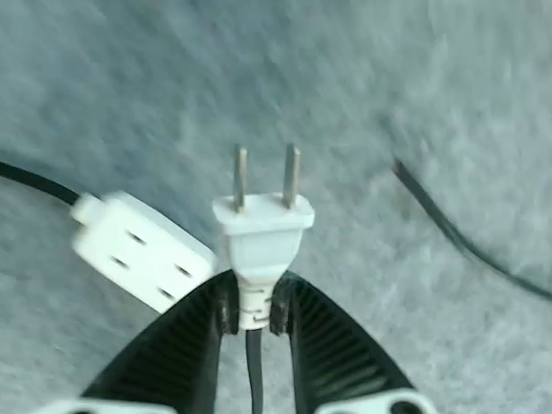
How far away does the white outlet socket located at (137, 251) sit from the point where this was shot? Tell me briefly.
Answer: 159 millimeters.
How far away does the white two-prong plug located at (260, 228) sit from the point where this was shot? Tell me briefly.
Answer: 109 millimeters.
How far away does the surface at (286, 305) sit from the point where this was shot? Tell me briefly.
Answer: 116 millimeters.
